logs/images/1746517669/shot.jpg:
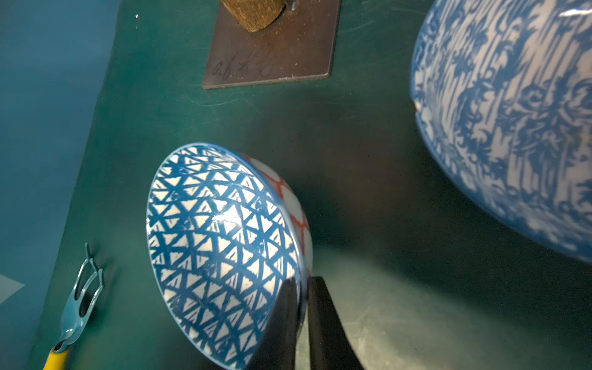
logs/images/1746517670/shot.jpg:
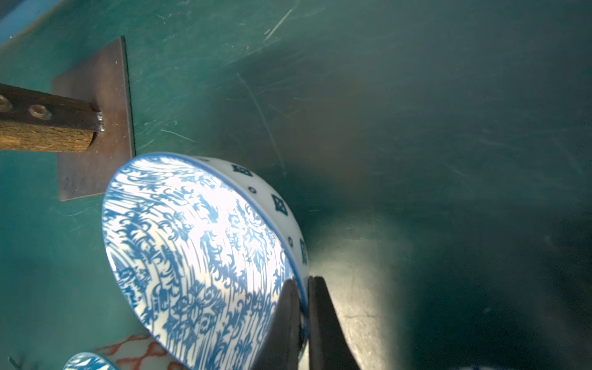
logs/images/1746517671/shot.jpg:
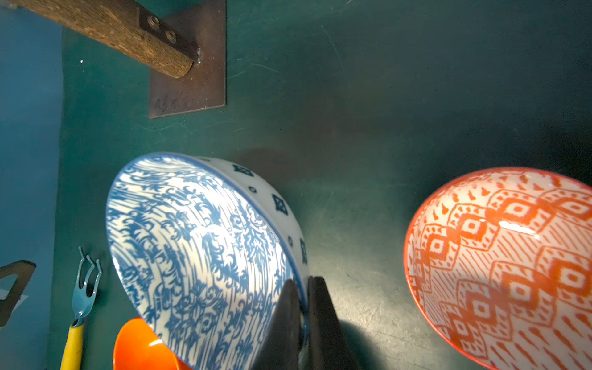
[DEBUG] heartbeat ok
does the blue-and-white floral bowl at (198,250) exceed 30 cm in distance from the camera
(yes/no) no
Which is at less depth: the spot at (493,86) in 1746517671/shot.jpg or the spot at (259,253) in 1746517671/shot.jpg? Going with the spot at (259,253) in 1746517671/shot.jpg.
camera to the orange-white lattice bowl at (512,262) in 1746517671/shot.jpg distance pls The camera is 15.7 cm from the orange-white lattice bowl at (512,262) in 1746517671/shot.jpg.
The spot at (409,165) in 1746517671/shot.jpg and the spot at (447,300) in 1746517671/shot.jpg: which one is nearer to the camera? The spot at (447,300) in 1746517671/shot.jpg is closer.
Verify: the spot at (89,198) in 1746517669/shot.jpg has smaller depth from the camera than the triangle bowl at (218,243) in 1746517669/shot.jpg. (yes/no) no
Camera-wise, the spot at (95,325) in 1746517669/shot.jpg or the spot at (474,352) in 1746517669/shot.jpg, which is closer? Pretty sure it's the spot at (474,352) in 1746517669/shot.jpg.
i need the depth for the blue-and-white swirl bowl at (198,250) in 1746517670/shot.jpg Looks like 13.6 cm.
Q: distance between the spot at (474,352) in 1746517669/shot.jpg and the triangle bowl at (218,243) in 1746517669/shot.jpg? Around 15.9 cm, point to point.
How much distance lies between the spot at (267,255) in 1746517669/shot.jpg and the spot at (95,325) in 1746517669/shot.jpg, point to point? approx 30.0 cm
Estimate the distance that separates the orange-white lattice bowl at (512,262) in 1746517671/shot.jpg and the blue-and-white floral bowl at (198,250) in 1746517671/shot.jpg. They're about 23.7 cm apart.
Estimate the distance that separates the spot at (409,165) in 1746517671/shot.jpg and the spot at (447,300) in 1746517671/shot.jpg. Close to 10.5 cm.
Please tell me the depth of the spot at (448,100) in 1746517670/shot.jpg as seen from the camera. Approximately 11.2 cm.
